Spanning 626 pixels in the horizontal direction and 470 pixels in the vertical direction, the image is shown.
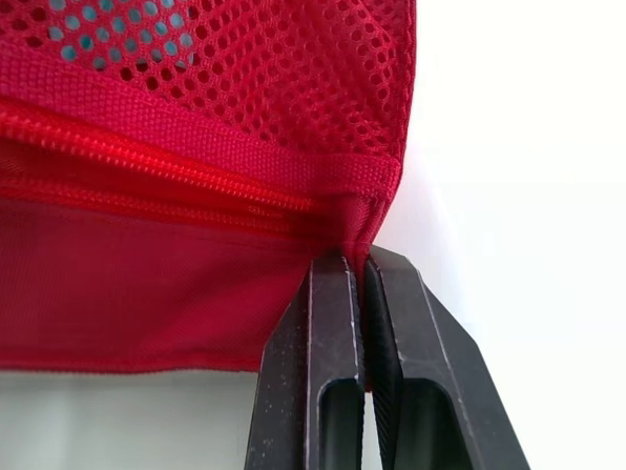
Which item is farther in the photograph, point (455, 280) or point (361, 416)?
point (455, 280)

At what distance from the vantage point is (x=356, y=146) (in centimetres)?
9.6

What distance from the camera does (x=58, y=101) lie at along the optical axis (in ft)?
0.23

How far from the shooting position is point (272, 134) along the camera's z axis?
100 millimetres

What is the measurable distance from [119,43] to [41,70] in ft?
0.07

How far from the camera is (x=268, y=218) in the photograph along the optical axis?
9.9 cm

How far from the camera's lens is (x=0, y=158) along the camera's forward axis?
7.5cm

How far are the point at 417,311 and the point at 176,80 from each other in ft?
0.23

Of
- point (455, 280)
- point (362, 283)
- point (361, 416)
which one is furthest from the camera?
point (455, 280)

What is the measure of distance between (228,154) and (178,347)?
0.148 feet

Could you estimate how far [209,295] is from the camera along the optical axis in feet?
0.32

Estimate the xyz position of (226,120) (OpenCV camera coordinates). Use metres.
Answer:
(-0.020, -0.027, 0.096)

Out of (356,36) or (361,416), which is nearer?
(361,416)

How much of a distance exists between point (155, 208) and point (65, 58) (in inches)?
1.33

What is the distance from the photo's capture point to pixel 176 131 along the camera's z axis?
0.276 feet

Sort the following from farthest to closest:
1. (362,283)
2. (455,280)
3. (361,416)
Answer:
1. (455,280)
2. (362,283)
3. (361,416)

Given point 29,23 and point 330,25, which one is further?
point 330,25

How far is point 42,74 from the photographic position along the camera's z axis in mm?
69

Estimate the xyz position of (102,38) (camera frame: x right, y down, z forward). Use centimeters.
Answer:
(-4.3, -4.0, 8.2)

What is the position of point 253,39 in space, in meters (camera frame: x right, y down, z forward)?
(-0.014, -0.047, 0.098)

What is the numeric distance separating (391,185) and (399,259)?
18 millimetres

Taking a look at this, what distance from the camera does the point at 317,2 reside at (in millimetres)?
101
